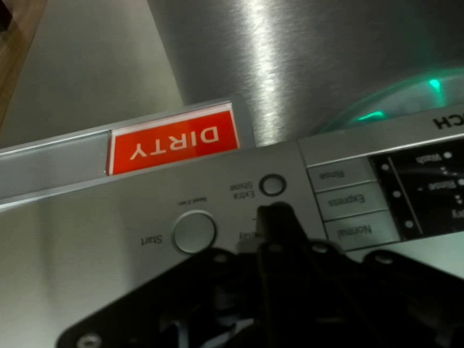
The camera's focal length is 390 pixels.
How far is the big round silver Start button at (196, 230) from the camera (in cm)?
18.7
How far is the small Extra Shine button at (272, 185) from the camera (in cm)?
18.8
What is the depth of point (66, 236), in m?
0.20
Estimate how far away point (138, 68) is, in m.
0.30
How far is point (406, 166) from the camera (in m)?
0.18
